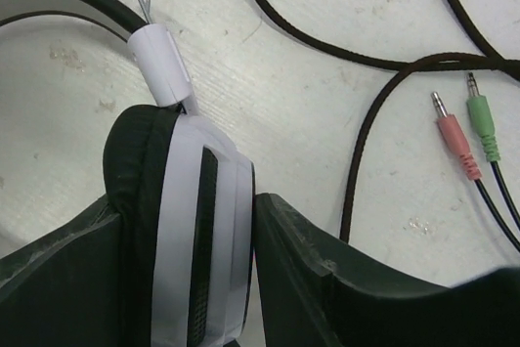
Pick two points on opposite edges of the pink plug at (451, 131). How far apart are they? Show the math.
Physical span ≈ 4.9 cm
Edge pixels: (432, 93), (476, 180)
Span in pixels = √((476 − 432)² + (180 − 93)²) = 97 px
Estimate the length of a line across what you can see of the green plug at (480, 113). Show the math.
Physical span ≈ 4.8 cm
Edge pixels: (471, 72), (491, 162)
Span in pixels = √((491 − 471)² + (162 − 72)²) = 92 px
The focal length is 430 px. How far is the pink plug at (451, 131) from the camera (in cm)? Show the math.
Distance = focal length × physical span / span in pixels = 430 × 4.9 / 97 = 21.7 cm
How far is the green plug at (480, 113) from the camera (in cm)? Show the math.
Distance = focal length × physical span / span in pixels = 430 × 4.8 / 92 = 22.4 cm
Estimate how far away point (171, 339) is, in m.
0.12
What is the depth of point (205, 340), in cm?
13.1
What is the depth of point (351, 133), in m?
0.22
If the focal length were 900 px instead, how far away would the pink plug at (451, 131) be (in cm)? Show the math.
Distance = focal length × physical span / span in pixels = 900 × 4.9 / 97 = 45.5 cm
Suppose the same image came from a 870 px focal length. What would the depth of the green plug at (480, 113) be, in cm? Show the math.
Distance = focal length × physical span / span in pixels = 870 × 4.8 / 92 = 45.4 cm
